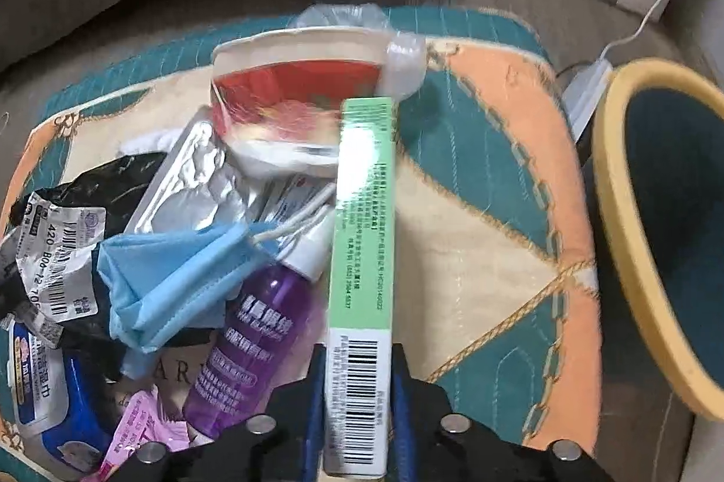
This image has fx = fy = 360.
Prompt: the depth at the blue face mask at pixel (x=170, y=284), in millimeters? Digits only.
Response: 140

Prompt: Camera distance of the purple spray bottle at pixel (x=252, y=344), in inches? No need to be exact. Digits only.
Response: 6

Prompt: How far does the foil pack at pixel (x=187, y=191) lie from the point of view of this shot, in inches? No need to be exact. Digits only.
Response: 7

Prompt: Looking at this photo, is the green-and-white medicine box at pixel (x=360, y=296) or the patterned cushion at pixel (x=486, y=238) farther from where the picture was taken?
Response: patterned cushion

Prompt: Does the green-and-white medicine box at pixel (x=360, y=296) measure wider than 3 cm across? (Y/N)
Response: N.

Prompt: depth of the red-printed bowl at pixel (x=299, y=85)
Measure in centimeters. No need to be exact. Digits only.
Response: 16

